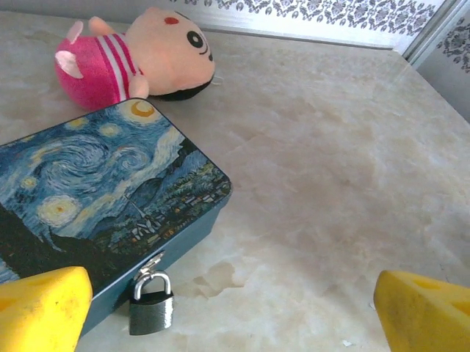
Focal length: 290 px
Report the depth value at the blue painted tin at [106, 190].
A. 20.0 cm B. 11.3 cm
A.
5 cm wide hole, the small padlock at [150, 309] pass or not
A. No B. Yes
B.
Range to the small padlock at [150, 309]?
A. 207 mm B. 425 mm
A.
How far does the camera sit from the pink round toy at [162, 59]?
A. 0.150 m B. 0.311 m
B.
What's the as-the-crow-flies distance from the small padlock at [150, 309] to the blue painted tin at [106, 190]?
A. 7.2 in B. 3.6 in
B.
